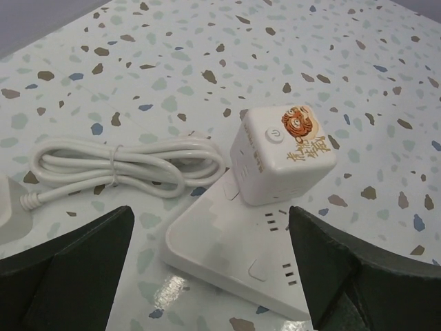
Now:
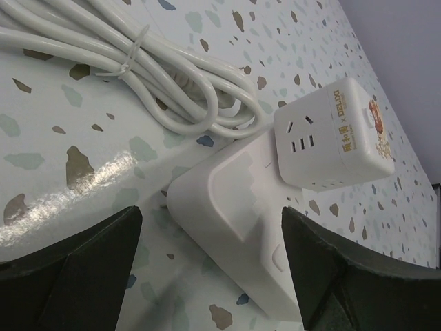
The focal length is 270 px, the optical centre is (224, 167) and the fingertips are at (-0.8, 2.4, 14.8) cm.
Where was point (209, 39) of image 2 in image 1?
[185, 110]
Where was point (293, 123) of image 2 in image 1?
[237, 157]
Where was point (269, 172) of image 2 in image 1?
[236, 202]
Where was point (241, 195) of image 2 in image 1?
[203, 234]
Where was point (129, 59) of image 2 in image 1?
[114, 170]
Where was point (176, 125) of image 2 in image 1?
[167, 193]
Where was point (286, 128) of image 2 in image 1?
[236, 163]
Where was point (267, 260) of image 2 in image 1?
[242, 276]
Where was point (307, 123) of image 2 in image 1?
[242, 155]
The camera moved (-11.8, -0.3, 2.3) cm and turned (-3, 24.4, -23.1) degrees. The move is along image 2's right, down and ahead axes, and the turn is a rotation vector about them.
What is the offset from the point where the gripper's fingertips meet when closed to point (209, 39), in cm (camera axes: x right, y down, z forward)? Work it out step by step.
In image 1: (185, 110)
Lens distortion: small
With the camera's turn undone = (185, 110) rotated by (3, -24.4, 23.1) degrees = (89, 47)
Parallax in x = 89 − 209 = -120 px
Pixels from centre = 89 − 224 = -135 px
Depth = (focal length × move right − pixels from centre × move ahead) / parallax = (270 × (-11.8) − (-135) × 2.3) / (-120) = (-3186 − (-310.5)) / (-120) = -2875.5 / (-120) = 24.0 cm
Right of the camera = (x − centre x) × depth / focal length = (209 − 224) × 24.0 / 270 = -1.3 cm
Down from the camera = (y − centre y) × depth / focal length = (39 − 167) × 24.0 / 270 = -11.4 cm
From the fingertips = (right, down, depth) − fingertips = (-1.3, -11.4, 24.0) − (-0.8, 2.4, 14.8) = (-0.5, -13.8, 9.2) cm
Between the fingers? no
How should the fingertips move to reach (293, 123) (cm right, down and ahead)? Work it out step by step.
In image 1: (237, 157)
Lens distortion: small
With the camera's turn undone = (237, 157) rotated by (3, -24.4, 23.1) degrees = (126, 124)
Parallax in x = 126 − 293 = -167 px
Pixels from centre = 126 − 224 = -98 px
Depth = (focal length × move right − pixels from centre × move ahead) / parallax = (270 × (-11.8) − (-98) × 2.3) / (-167) = (-3186 − (-225.4)) / (-167) = -2960.6 / (-167) = 17.7 cm
Right of the camera = (x − centre x) × depth / focal length = (293 − 224) × 17.7 / 270 = 4.5 cm
Down from the camera = (y − centre y) × depth / focal length = (123 − 167) × 17.7 / 270 = -2.9 cm
From the fingertips = (right, down, depth) − fingertips = (4.5, -2.9, 17.7) − (-0.8, 2.4, 14.8) = (5.3, -5.3, 2.9) cm
Between the fingers? no
